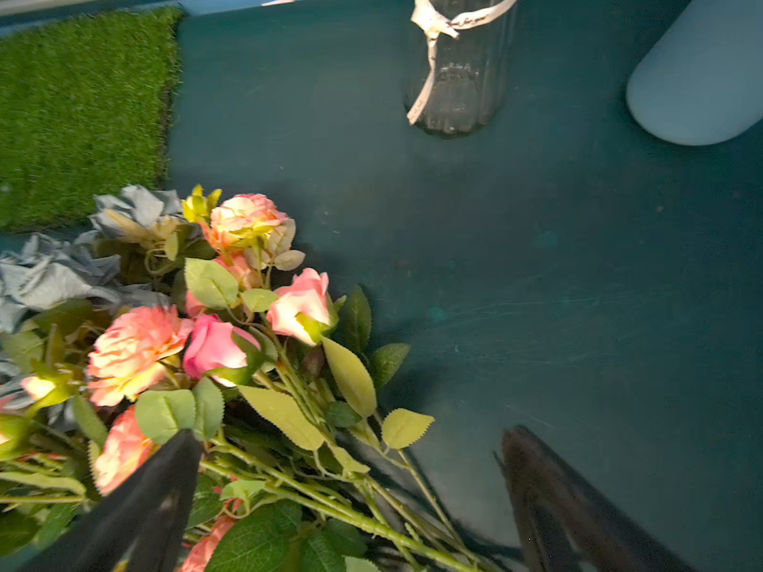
Query: Which way and how far, on each of its three axes, should the hand travel to reach the light blue vase @ (720, 70)?
A. left by 260 mm; up by 105 mm; forward by 200 mm B. right by 260 mm; down by 105 mm; forward by 200 mm C. right by 260 mm; up by 105 mm; forward by 200 mm D. left by 260 mm; down by 105 mm; forward by 200 mm
Result: C
